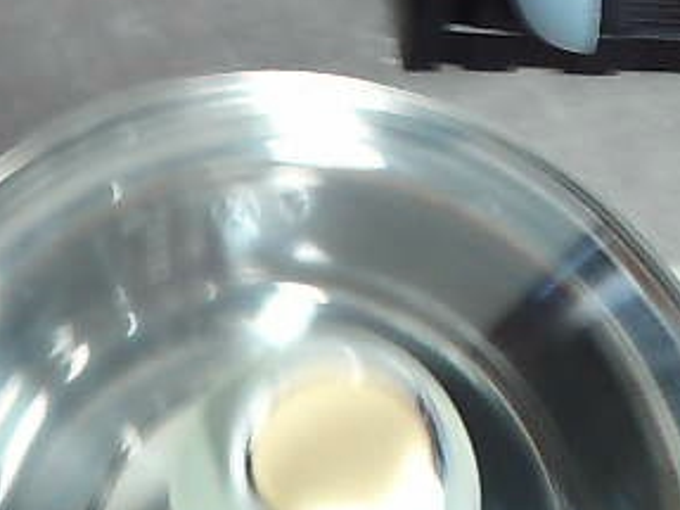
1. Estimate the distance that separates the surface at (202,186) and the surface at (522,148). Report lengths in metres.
Approximately 0.091 m.
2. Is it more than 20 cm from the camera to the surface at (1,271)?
Yes.
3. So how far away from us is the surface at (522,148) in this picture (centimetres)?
Somewhere near 31.2 cm.
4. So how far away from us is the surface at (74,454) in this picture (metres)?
The camera is 0.343 m from the surface at (74,454).
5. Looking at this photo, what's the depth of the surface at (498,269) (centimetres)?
Estimated at 32.7 cm.
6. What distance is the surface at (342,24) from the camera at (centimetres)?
Looks like 49.2 cm.
